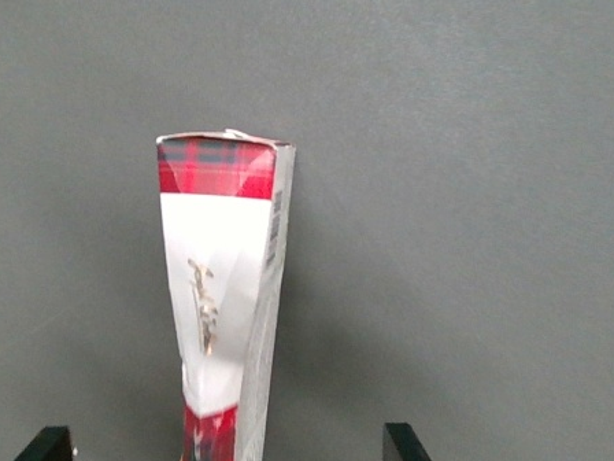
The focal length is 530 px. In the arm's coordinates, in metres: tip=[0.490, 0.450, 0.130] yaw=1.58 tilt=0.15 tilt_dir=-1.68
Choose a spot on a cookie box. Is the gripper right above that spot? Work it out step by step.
Cookie box: at (222, 350)
Where the gripper would land: (240, 395)
Offset right in the image ≈ -0.005 m
Offset up in the image ≈ 0.018 m
Image right, in the arm's axes = (cos(yaw), sin(yaw)) = (cos(1.58), sin(1.58)) = (-0.009, 1.000)
Image up, in the arm's axes = (-sin(yaw), cos(yaw)) = (-1.000, -0.009)
Move = offset right × image right + offset up × image up = -0.005 × (-0.009, 1.000) + 0.018 × (-1.000, -0.009) = (-0.018, -0.005) m
Target = tip + move = (0.490, 0.450) + (-0.018, -0.005) = (0.472, 0.445) m
Distance to move = √((-0.018)² + (-0.005)²) = 0.019 m
Lined up (within 0.02 m)? 0.019 < 0.02, so yes
